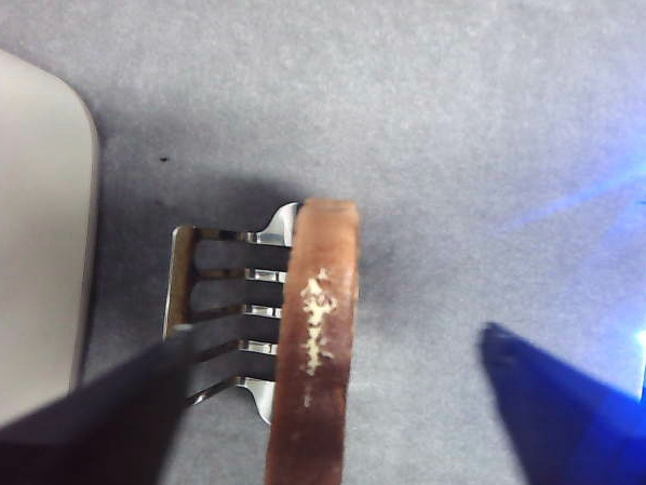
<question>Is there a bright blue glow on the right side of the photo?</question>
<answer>Yes, a bright blue glow is visible on the right side.</answer>
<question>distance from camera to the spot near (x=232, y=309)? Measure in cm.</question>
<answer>26.7</answer>
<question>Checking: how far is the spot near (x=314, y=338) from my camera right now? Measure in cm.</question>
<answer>11.2</answer>
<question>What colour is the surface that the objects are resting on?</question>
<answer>Grey</answer>
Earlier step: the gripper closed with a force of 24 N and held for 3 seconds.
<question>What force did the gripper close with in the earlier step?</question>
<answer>24 N</answer>
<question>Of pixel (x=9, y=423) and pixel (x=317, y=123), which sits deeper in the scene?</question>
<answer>pixel (x=317, y=123)</answer>
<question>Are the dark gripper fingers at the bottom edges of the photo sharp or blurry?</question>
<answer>The gripper fingers look blurry.</answer>
